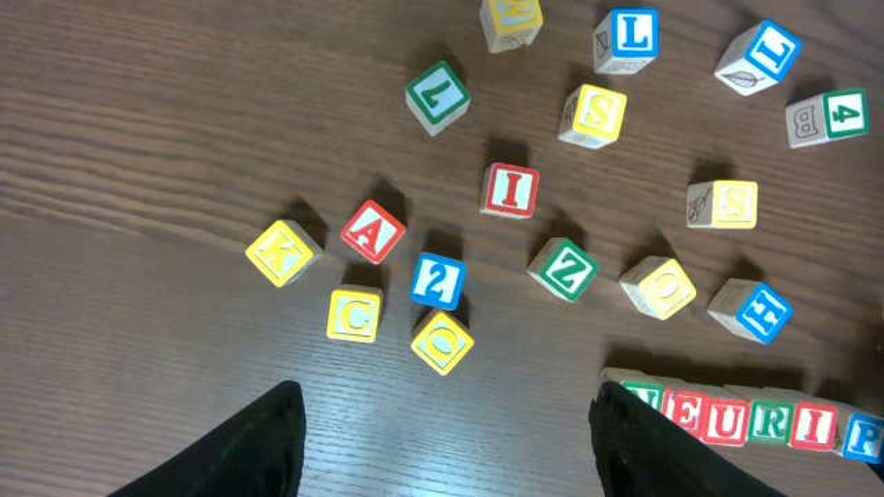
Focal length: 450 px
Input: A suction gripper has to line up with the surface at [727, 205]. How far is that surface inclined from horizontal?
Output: 2°
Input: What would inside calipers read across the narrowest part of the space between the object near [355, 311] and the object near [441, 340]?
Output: 2.3 centimetres
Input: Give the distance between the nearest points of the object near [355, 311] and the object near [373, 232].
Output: 1.6 centimetres
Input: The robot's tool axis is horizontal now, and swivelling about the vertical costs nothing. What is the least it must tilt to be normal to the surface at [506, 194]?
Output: 89°
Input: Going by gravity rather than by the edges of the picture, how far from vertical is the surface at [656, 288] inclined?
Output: 87°
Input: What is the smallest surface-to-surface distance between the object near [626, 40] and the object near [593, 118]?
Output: 2.0 centimetres
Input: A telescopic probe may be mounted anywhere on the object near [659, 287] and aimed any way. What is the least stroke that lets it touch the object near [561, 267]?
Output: 2.4 centimetres
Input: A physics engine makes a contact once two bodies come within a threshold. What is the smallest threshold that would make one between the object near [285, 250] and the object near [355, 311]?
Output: 2.2 centimetres
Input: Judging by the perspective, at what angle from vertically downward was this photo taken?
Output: 4°
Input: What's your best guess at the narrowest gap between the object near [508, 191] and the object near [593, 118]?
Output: 3.2 centimetres
